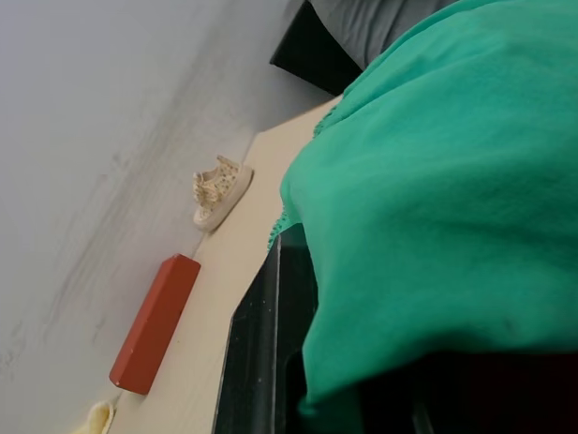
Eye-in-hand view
Q1. Is the camera closer to the spot at (202, 390) than to the spot at (185, 276)?
A1. yes

Q2. Find the depth of the spot at (411, 61). Use meters.
A2. 0.090 m

Q3. The spot at (131, 127) is it farther from camera than the spot at (124, 354)?
A3. yes

